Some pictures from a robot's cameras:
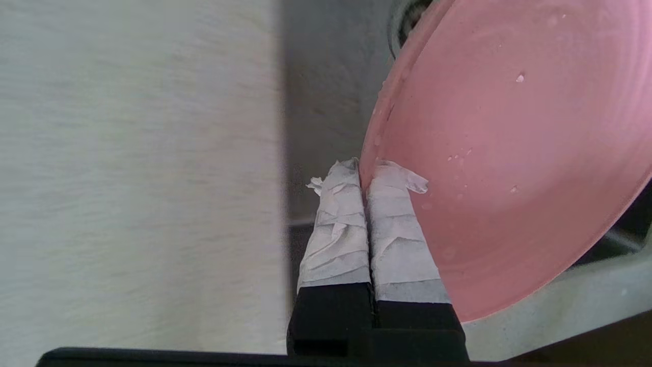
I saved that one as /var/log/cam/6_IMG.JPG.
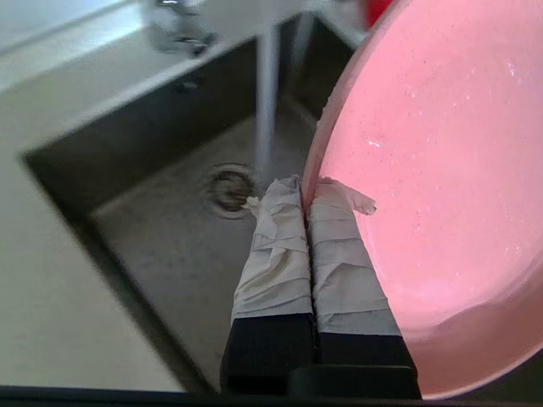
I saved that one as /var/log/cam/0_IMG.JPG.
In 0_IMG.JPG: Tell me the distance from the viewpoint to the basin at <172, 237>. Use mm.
636
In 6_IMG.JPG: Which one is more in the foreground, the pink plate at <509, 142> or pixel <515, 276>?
pink plate at <509, 142>
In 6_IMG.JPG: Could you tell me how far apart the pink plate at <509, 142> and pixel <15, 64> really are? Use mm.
252
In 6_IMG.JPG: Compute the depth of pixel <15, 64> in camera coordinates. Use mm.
161
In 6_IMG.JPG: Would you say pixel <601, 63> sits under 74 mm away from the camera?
No
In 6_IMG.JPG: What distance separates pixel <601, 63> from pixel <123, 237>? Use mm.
282
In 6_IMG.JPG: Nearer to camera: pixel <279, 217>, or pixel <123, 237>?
pixel <123, 237>
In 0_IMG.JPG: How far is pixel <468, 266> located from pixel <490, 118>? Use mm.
76
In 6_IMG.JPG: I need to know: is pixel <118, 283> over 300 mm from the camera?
No
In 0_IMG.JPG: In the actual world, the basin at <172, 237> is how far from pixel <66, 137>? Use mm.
243
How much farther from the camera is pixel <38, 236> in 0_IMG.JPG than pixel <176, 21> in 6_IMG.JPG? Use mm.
209
